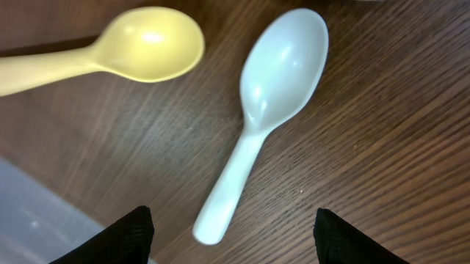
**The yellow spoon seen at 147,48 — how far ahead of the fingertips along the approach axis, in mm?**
45

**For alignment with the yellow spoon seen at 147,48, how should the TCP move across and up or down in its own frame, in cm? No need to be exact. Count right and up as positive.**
(-4, 6)

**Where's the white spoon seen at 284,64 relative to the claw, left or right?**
right

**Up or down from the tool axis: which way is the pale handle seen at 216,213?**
down

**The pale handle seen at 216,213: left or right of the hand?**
left

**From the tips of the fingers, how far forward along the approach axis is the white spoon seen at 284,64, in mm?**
32

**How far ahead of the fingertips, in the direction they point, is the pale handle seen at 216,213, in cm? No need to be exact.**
5

